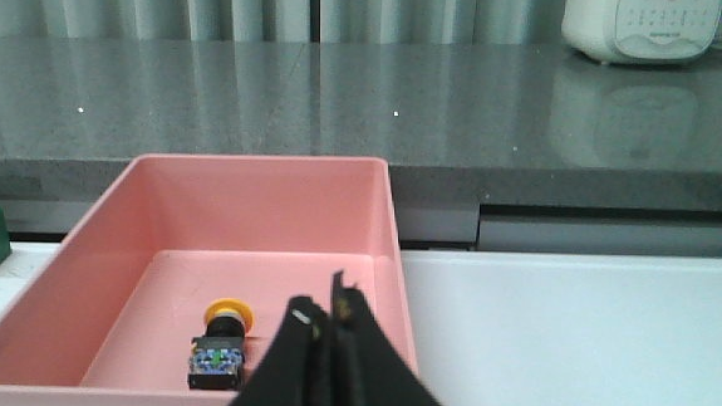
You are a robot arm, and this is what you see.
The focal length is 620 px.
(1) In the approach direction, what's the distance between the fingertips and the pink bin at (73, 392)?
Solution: About 5.8 inches.
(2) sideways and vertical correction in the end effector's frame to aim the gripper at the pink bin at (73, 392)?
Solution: Left 4.8 inches; down 5.4 inches.
